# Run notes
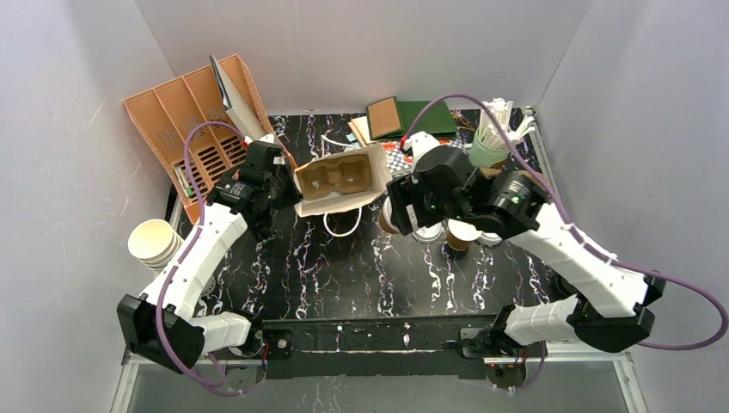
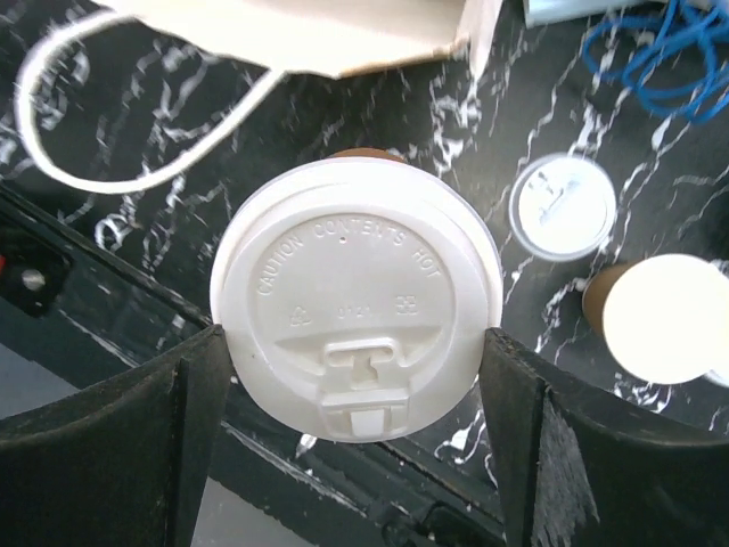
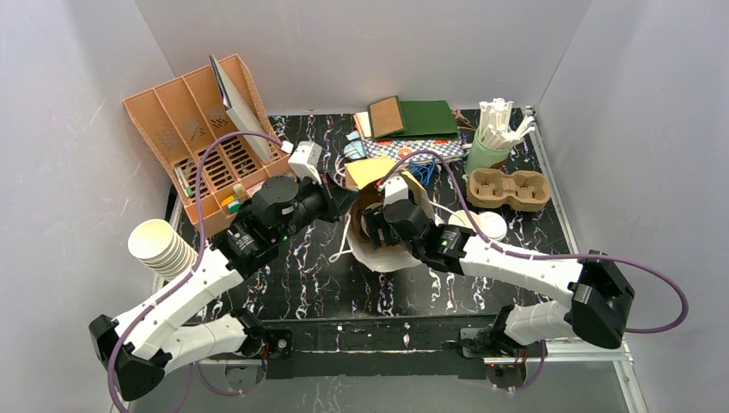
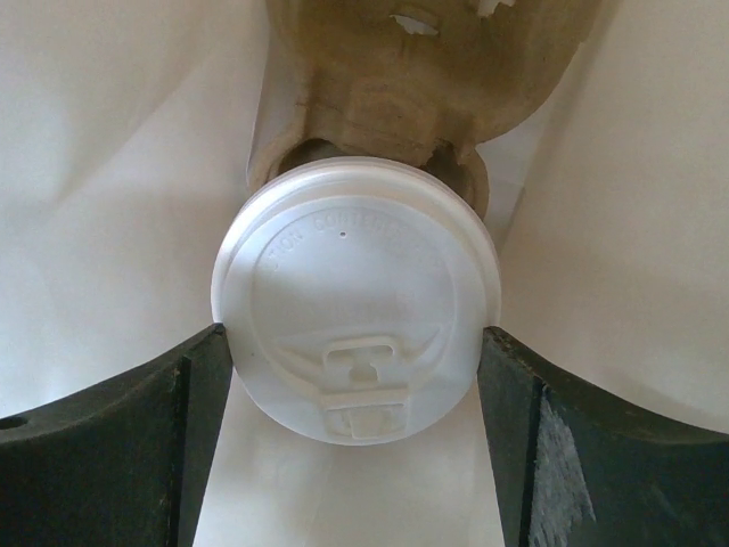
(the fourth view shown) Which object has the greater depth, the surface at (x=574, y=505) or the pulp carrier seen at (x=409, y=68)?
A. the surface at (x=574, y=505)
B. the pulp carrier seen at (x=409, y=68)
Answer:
B
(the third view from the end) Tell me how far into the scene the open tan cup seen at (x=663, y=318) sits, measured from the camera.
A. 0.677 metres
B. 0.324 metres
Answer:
B
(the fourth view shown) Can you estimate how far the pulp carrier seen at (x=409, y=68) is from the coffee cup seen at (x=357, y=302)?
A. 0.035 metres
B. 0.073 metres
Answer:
B
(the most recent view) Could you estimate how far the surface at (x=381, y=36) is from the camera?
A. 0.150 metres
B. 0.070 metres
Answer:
A
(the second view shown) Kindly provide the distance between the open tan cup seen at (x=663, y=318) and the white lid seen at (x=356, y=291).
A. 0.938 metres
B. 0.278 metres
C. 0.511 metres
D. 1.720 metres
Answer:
B
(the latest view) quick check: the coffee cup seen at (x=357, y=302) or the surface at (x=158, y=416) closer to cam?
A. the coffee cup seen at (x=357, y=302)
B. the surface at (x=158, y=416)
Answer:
B
